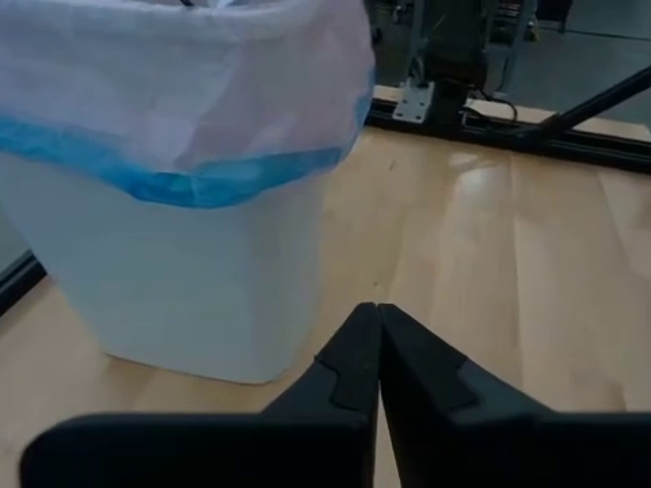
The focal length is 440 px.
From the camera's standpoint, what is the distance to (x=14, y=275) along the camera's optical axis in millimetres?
434

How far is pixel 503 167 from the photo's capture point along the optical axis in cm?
63.7

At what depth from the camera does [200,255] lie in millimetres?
259

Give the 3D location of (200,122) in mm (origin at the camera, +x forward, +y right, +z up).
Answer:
(182, -51, 50)

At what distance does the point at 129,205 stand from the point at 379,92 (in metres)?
0.647

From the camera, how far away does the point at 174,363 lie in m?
0.363

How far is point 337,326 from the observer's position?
41.1 cm

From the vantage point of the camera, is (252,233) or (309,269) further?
(309,269)

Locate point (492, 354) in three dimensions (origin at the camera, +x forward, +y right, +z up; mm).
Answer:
(390, 152, -100)

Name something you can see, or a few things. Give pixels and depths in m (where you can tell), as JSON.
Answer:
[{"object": "bin", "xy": [209, 271], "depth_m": 0.268}, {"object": "blue band", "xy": [209, 186]}]

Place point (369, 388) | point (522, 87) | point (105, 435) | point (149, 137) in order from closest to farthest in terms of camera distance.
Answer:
point (105, 435) → point (369, 388) → point (149, 137) → point (522, 87)

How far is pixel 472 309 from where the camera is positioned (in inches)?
16.93

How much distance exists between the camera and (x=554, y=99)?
261.3 cm

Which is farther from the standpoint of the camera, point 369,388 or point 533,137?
point 533,137

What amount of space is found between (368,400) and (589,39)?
4.471 m

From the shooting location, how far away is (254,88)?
182 millimetres

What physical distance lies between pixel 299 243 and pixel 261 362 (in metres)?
0.106

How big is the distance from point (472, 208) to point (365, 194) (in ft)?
0.456
